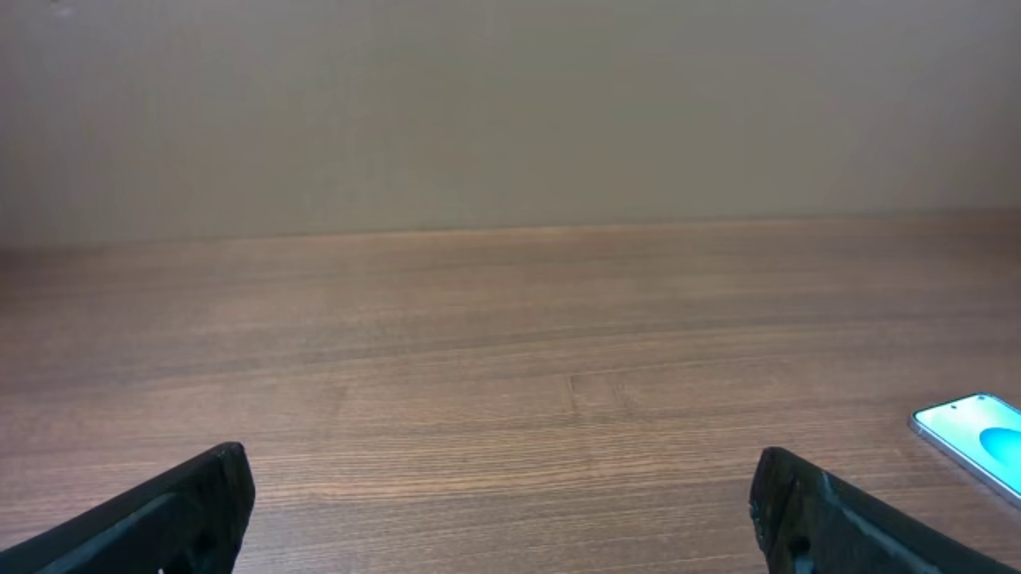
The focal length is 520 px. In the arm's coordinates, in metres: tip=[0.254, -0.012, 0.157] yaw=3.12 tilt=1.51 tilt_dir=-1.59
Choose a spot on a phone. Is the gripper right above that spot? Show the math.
Phone: at (969, 424)
Where the gripper would land: below the image
Gap right in the image ≈ 0.292 m
Gap up in the image ≈ 0.177 m
Image right, in the arm's axes = (cos(yaw), sin(yaw)) = (cos(3.12), sin(3.12)) = (-1.000, 0.022)
Image up, in the arm's axes = (-sin(yaw), cos(yaw)) = (-0.022, -1.000)
Move = gap right · image right + gap up · image up = 0.292 · (-1.000, 0.022) + 0.177 · (-0.022, -1.000) = (-0.296, -0.171) m
Goal = tip + move = (0.254, -0.012) + (-0.296, -0.171) = (-0.042, -0.183) m
Length of the move = √((-0.296)² + (-0.171)²) = 0.342 m
Lined up (within 0.02 m)? 0.342 ≥ 0.02, so no
